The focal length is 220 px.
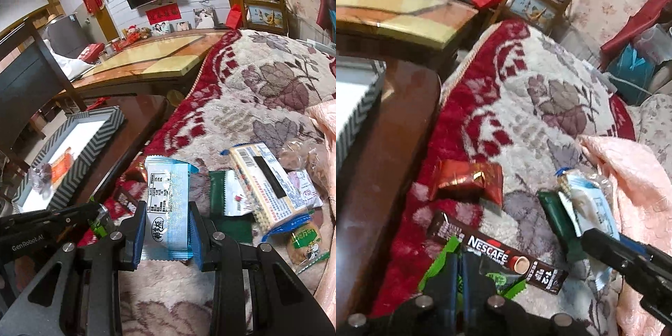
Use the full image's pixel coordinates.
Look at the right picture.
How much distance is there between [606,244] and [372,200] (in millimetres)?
178

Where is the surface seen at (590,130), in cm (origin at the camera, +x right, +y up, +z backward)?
(21.6, 9.5, -49.5)

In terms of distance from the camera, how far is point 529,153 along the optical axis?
0.314m

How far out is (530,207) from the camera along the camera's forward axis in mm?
246

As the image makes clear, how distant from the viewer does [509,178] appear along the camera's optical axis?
10.24 inches

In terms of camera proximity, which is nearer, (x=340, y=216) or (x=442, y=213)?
(x=340, y=216)

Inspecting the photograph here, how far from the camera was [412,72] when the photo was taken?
285 millimetres

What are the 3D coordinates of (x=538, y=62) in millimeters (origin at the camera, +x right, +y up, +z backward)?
(88, 244, -450)

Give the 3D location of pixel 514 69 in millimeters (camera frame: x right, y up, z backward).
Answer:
(31, 210, -428)

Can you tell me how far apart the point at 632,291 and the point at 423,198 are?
1.143ft

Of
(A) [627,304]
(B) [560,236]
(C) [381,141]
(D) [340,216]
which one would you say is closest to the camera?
(D) [340,216]

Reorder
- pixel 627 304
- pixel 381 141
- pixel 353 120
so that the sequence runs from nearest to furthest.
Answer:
1. pixel 353 120
2. pixel 381 141
3. pixel 627 304

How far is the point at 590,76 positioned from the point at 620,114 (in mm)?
145

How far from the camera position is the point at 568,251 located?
21.5 cm

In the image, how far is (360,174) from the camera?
0.500 feet

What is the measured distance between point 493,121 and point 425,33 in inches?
11.64

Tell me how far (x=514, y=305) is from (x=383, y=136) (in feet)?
0.634

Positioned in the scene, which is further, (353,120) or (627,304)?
(627,304)

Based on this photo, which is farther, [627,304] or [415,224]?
[627,304]

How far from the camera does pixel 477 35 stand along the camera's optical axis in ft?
4.094

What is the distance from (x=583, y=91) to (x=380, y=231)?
0.525 m

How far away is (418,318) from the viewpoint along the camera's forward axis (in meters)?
0.059

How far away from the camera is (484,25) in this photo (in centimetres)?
119.8
